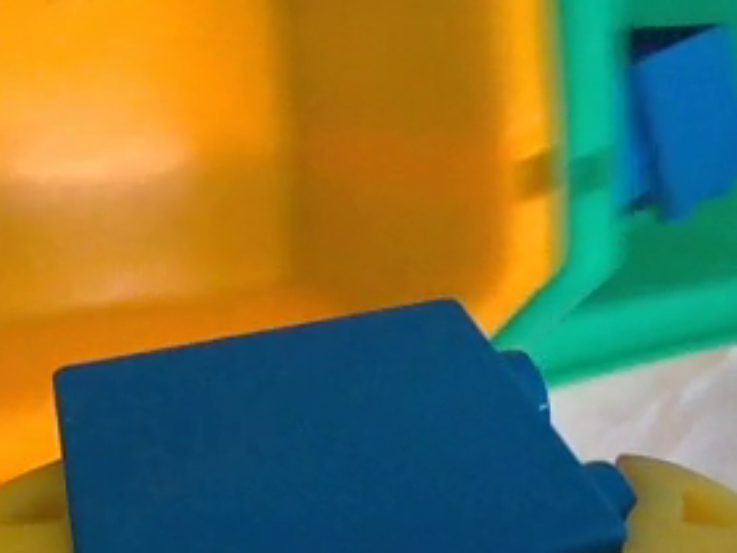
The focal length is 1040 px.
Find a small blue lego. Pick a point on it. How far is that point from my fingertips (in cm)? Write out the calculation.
Where the fingertips would meet: pixel (352, 529), depth: about 9.4 cm
Small blue lego: pixel (685, 114), depth: about 24.6 cm
Ahead = object depth - fingertip depth = 24.6 - 9.4 = 15.2 cm
Right of the fingertips: about 8.1 cm
Down from the fingertips: about -4.3 cm
Total distance = sqrt(ahead^2 + right^2 + down^2) = sqrt(15.2^2 + 8.1^2 + (-4.3)^2) = 17.8 cm
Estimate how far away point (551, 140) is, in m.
0.168
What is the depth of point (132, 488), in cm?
7.1
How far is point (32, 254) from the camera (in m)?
0.203
